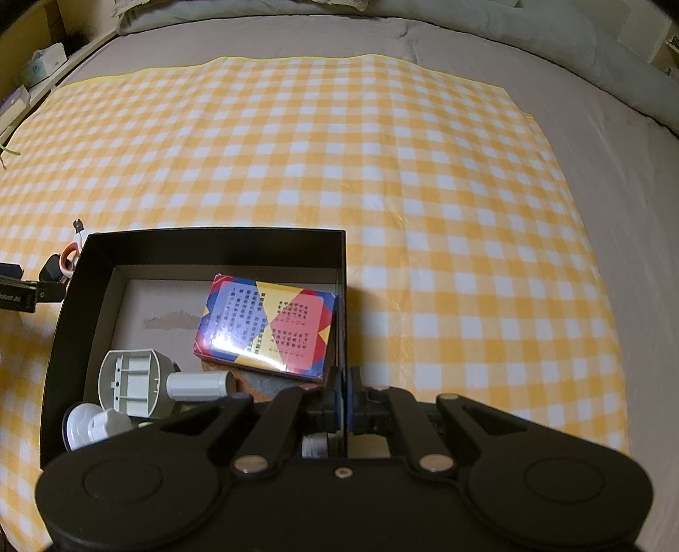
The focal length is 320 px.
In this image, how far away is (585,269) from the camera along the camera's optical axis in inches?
11.10

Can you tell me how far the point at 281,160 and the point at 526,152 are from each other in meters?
0.333

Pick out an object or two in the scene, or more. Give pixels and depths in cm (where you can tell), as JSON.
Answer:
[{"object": "colourful card box", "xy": [267, 323], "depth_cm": 20.3}, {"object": "black box", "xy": [212, 242], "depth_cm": 20.1}, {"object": "yellow checked cloth", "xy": [382, 149], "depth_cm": 32.3}, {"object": "white cylinder", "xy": [200, 384], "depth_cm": 18.1}, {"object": "grey bed", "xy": [615, 140]}]

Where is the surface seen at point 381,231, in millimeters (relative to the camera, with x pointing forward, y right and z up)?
(275, 30, 56)

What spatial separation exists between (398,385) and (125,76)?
0.705 m

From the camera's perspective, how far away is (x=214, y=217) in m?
0.272

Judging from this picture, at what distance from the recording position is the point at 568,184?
34.5 cm

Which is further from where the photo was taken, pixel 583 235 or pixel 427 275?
pixel 583 235

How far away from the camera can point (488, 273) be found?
0.266 meters

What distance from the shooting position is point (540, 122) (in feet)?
1.345

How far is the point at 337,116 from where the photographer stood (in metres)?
0.348

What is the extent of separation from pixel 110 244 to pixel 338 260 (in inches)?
6.97

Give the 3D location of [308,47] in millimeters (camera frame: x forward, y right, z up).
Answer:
(452, -72, 458)

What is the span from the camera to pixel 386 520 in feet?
0.136

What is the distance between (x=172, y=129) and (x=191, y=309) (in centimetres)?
27.7

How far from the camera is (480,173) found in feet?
1.065

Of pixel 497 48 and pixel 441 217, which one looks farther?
pixel 497 48

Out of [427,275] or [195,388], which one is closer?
[195,388]
